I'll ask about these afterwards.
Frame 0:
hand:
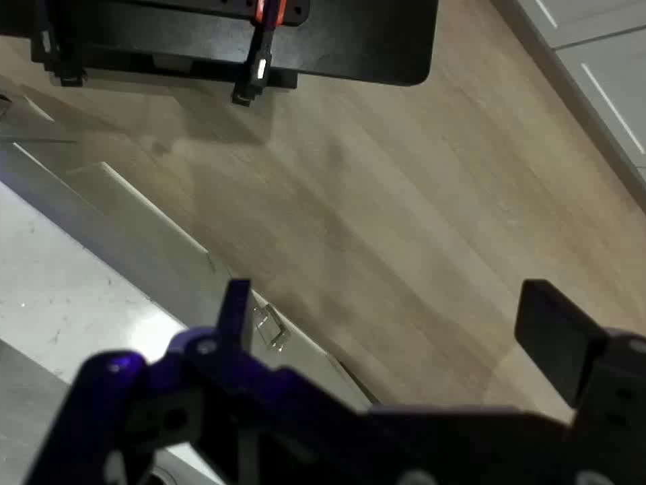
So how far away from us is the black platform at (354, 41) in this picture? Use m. About 0.55 m.
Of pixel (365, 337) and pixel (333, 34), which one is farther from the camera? Pixel (365, 337) is further away.
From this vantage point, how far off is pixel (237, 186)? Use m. Close to 1.34 m.
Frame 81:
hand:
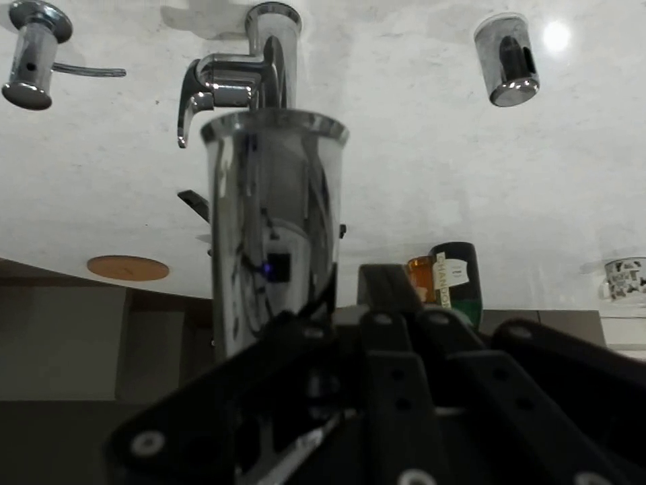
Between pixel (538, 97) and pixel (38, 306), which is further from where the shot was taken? Pixel (38, 306), I'd say.
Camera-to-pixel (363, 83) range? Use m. Depth: 0.52 m.
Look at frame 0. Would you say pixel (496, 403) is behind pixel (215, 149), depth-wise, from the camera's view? yes
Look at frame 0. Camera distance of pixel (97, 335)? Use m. About 0.38 m from the camera.
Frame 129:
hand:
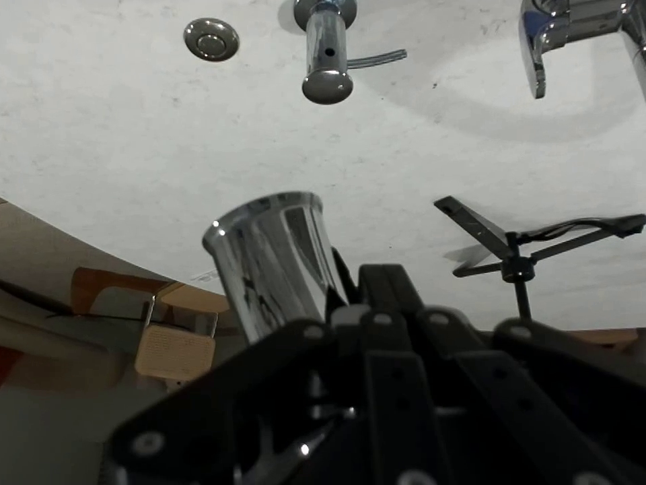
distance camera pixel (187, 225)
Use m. Estimated at 0.76 m.
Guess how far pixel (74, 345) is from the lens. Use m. 4.08 m from the camera.
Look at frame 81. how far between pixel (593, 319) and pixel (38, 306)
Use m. Straight line: 4.20 m.
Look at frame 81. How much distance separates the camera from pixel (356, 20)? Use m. Its depth is about 0.44 m.
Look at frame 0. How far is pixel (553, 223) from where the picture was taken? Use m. Somewhere near 1.70 m.
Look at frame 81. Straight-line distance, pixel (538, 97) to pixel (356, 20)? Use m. Just about 0.24 m.
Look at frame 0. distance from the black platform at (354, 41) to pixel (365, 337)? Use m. Close to 1.14 m.
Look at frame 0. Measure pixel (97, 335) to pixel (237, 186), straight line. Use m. Approximately 0.99 m.
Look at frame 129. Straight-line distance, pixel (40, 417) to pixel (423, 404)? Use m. About 5.14 m apart.
